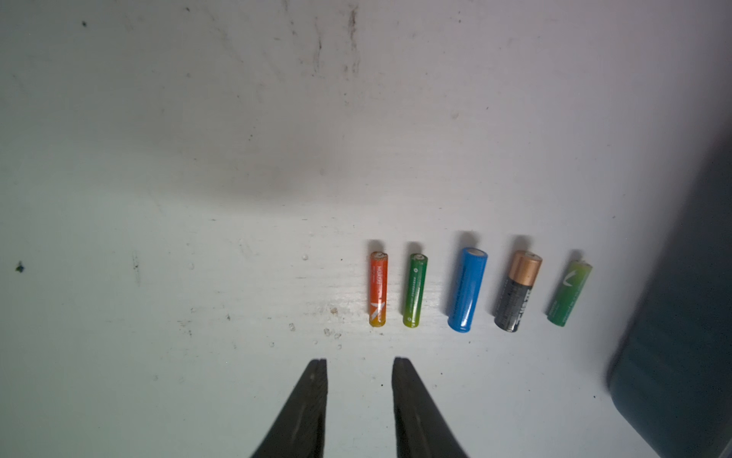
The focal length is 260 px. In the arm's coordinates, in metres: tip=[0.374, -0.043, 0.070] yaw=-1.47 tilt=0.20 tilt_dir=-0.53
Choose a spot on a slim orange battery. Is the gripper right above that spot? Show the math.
Slim orange battery: at (378, 289)
Going straight down, the gripper lands at: (351, 283)
Offset right in the image ~ 0.014 m
Offset up in the image ~ 0.001 m
Image right, in the arm's axes = (cos(yaw), sin(yaw)) = (cos(-1.47), sin(-1.47)) = (0.101, -0.995)
Image up, in the arm's axes = (-sin(yaw), cos(yaw)) = (0.995, 0.101)
Move = offset right * image right + offset up * image up = 0.014 * (0.101, -0.995) + 0.001 * (0.995, 0.101) = (0.002, -0.014) m
Target = tip + move = (0.374, -0.043) + (0.002, -0.014) = (0.376, -0.057) m
Length of the move = sqrt(0.002**2 + (-0.014)**2) = 0.014 m
Lined up (within 0.02 m)? 0.014 < 0.02, so yes
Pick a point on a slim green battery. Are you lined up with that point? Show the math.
Slim green battery: at (414, 291)
Going straight down, the gripper lands at: (351, 283)
Offset right in the image ~ 0.036 m
Offset up in the image ~ -0.002 m
Image right, in the arm's axes = (cos(yaw), sin(yaw)) = (cos(-1.47), sin(-1.47)) = (0.101, -0.995)
Image up, in the arm's axes = (-sin(yaw), cos(yaw)) = (0.995, 0.101)
Move = offset right * image right + offset up * image up = 0.036 * (0.101, -0.995) + (-0.002) * (0.995, 0.101) = (0.002, -0.036) m
Target = tip + move = (0.374, -0.043) + (0.002, -0.036) = (0.376, -0.079) m
Length of the move = sqrt(0.002**2 + (-0.036)**2) = 0.036 m
Lined up (within 0.02 m)? 0.036 >= 0.02, so no
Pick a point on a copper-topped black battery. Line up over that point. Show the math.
Copper-topped black battery: at (517, 295)
Going straight down, the gripper lands at: (351, 283)
Offset right in the image ~ 0.100 m
Offset up in the image ~ -0.008 m
Image right, in the arm's axes = (cos(yaw), sin(yaw)) = (cos(-1.47), sin(-1.47)) = (0.101, -0.995)
Image up, in the arm's axes = (-sin(yaw), cos(yaw)) = (0.995, 0.101)
Move = offset right * image right + offset up * image up = 0.100 * (0.101, -0.995) + (-0.008) * (0.995, 0.101) = (0.002, -0.100) m
Target = tip + move = (0.374, -0.043) + (0.002, -0.100) = (0.376, -0.143) m
Length of the move = sqrt(0.002**2 + (-0.100)**2) = 0.100 m
Lined up before moving (within 0.02 m)? 0.100 >= 0.02, so no
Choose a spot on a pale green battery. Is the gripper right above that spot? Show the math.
Pale green battery: at (569, 293)
Going straight down, the gripper lands at: (351, 283)
Offset right in the image ~ 0.140 m
Offset up in the image ~ -0.012 m
Image right, in the arm's axes = (cos(yaw), sin(yaw)) = (cos(-1.47), sin(-1.47)) = (0.101, -0.995)
Image up, in the arm's axes = (-sin(yaw), cos(yaw)) = (0.995, 0.101)
Move = offset right * image right + offset up * image up = 0.140 * (0.101, -0.995) + (-0.012) * (0.995, 0.101) = (0.002, -0.141) m
Target = tip + move = (0.374, -0.043) + (0.002, -0.141) = (0.376, -0.184) m
Length of the move = sqrt(0.002**2 + (-0.141)**2) = 0.141 m
Lined up (within 0.02 m)? 0.141 >= 0.02, so no
